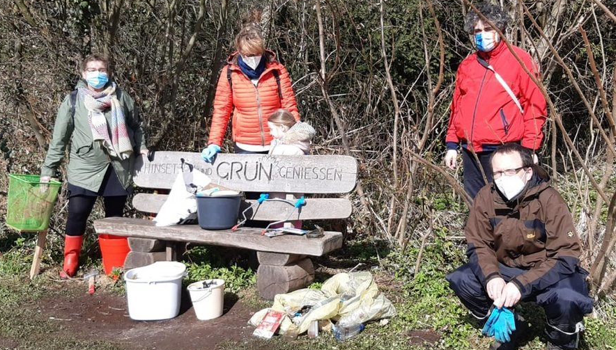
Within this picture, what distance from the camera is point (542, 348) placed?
392 cm

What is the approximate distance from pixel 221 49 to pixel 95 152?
5.42 feet

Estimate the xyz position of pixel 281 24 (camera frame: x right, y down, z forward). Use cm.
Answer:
(-27, -154, 711)

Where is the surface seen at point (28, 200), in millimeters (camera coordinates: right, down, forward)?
(-2049, 191, 5049)

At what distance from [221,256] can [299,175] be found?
1055 mm

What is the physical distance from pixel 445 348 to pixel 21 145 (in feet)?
13.7

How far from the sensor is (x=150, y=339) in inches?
165

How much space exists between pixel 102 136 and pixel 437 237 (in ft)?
8.55

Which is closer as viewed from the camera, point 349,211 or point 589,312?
point 589,312

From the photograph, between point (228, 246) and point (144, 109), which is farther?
point (144, 109)

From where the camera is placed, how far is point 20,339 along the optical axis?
4181 mm

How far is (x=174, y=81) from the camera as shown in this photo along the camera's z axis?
5985 mm

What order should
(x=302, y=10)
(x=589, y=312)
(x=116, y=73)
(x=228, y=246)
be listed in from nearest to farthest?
(x=589, y=312) < (x=228, y=246) < (x=116, y=73) < (x=302, y=10)

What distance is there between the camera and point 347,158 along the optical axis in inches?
201

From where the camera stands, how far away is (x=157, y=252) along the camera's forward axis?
207 inches

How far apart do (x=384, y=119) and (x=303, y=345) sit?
3047 mm

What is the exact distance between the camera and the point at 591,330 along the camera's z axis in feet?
13.3

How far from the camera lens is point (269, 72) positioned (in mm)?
5094

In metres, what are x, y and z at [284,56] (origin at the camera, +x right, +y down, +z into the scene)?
(-0.23, -1.18, 6.95)

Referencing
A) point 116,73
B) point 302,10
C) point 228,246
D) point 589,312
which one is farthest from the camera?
point 302,10

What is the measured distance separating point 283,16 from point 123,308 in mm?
3650

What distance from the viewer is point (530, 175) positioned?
3697 millimetres

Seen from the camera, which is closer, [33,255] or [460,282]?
[460,282]
